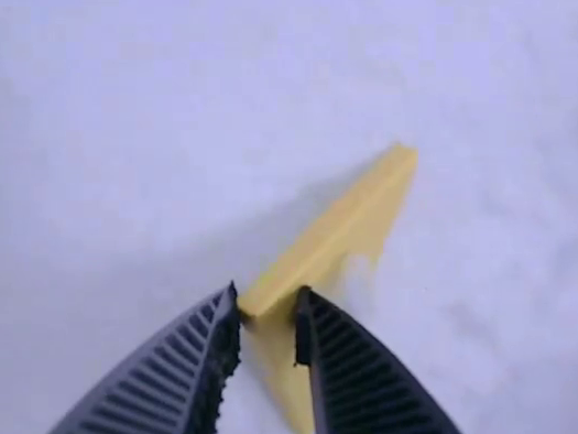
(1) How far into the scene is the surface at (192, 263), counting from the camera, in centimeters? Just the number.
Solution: 14.2
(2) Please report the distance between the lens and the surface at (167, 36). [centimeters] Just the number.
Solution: 13.1
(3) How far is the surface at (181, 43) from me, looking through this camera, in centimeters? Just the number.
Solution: 13.2
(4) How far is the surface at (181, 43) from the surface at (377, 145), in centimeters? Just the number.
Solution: 5.9
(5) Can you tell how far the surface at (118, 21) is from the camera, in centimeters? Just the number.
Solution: 13.0
